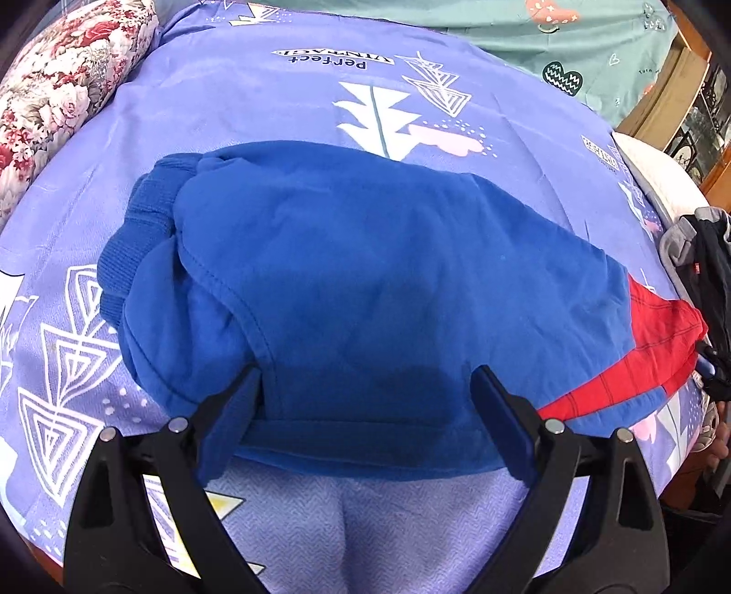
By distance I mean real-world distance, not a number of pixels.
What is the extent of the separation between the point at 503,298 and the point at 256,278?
0.451 ft

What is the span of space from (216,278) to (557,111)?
0.68m

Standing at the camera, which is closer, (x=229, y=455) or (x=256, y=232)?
(x=229, y=455)

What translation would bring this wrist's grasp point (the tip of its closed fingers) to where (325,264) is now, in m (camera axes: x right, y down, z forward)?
(-0.019, -0.047, 0.001)

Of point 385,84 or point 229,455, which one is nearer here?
point 229,455

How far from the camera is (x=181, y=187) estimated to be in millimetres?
116

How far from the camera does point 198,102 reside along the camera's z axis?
0.715ft

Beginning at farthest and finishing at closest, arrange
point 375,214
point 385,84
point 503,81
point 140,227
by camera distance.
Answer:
point 503,81, point 385,84, point 375,214, point 140,227

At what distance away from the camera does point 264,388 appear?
105 mm

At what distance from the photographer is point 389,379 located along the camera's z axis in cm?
11.7

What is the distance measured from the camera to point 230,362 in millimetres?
106

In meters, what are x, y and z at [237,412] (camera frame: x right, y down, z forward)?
(-0.044, 0.042, 0.083)

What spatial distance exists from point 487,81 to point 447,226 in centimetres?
42.5

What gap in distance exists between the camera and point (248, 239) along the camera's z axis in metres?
0.12

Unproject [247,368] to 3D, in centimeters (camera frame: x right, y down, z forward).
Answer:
(-4.6, 3.0, 10.1)

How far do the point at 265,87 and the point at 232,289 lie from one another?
0.877 feet

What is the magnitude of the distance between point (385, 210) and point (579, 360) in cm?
16.0

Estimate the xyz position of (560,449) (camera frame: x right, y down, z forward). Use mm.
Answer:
(54, 44, 55)

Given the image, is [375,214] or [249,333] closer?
[249,333]

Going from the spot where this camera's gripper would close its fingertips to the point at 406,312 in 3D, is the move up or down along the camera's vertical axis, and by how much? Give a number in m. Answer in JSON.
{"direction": "up", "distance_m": 0.025}

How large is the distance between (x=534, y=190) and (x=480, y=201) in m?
0.13

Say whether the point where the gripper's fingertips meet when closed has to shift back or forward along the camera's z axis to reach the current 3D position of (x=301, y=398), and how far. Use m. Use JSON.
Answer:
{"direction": "back", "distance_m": 0.024}

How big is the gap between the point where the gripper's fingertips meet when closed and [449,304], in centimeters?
5.3

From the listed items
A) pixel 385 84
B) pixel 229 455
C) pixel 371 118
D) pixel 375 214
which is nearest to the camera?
pixel 229 455

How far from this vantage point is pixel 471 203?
18.6cm

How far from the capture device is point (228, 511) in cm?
7.9

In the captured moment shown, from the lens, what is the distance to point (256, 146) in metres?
0.14
